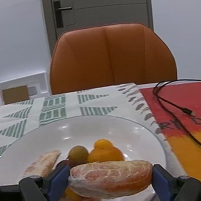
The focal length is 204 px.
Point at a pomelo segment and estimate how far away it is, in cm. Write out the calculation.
Pixel: (111, 179)
Edges: (68, 182), (151, 178)
Size in the image = √((151 - 68)² + (182 - 178)²) = 83 px
Real size ≈ 5.3 cm
Distance from the camera = focal length · real size / size in the image = 204 · 5.3 / 83 = 13.0 cm
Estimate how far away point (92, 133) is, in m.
0.293
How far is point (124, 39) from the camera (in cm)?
75.4
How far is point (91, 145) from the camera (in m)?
0.287
